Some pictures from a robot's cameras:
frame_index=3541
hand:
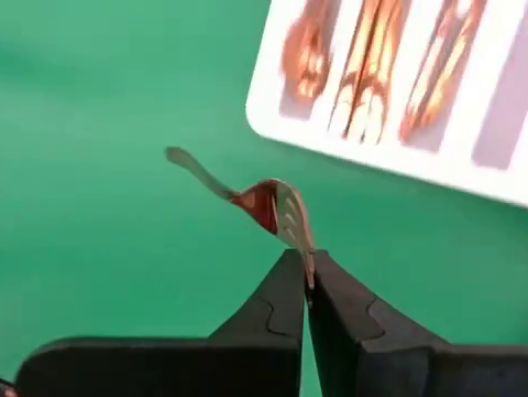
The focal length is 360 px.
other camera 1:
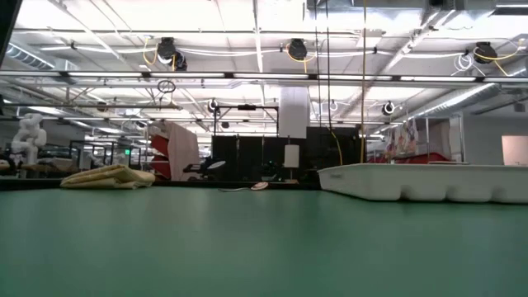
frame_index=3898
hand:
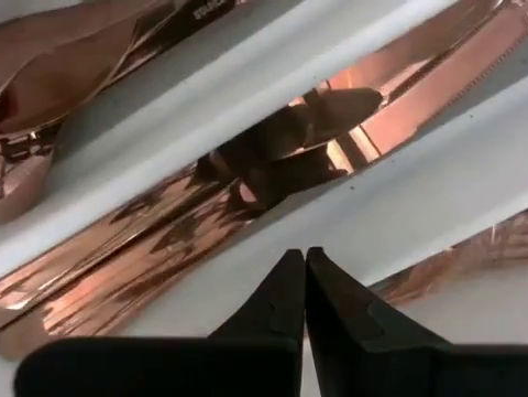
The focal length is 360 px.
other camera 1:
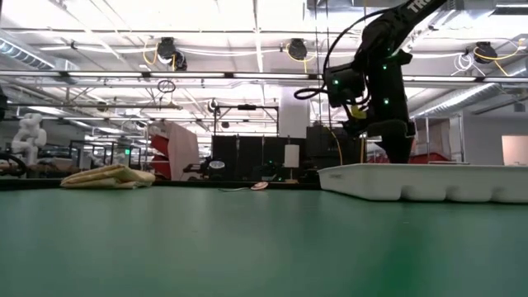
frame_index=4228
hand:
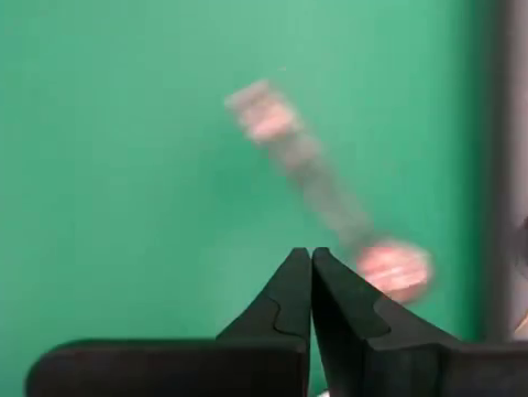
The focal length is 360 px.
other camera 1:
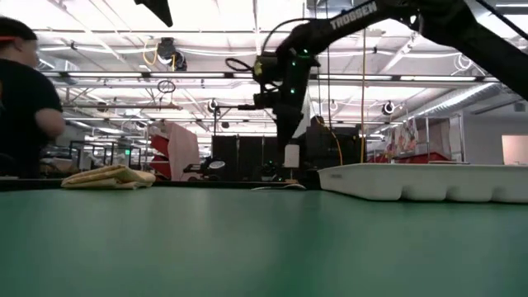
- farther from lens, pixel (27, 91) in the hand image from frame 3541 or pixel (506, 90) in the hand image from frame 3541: pixel (27, 91) in the hand image from frame 3541
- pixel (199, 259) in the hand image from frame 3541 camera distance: 35.9 centimetres
